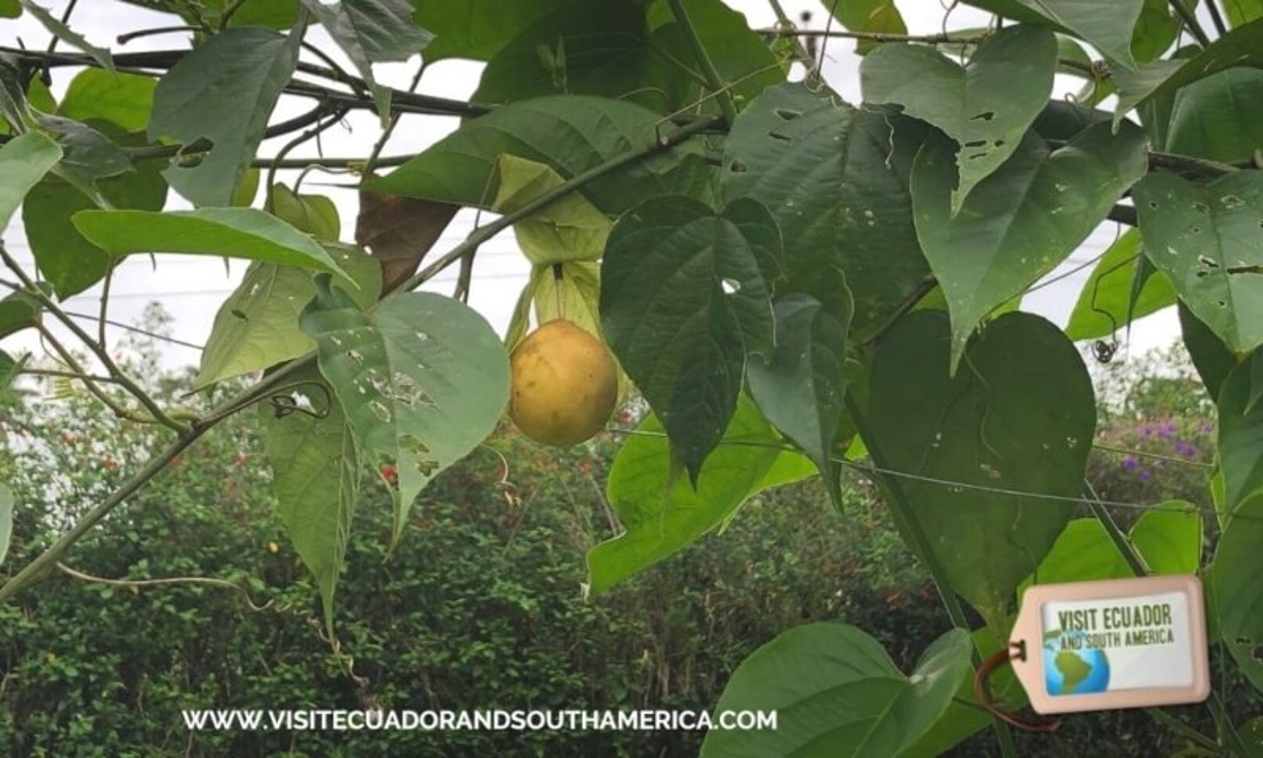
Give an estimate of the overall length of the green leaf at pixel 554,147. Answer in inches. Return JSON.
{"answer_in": 7.3}
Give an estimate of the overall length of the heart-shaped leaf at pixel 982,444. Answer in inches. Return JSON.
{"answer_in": 7.1}
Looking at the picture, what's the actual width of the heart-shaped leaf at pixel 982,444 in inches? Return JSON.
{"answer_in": 4.7}
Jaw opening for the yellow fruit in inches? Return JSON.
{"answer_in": 2.8}
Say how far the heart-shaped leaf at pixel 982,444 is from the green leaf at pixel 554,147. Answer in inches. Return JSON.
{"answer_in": 11.8}
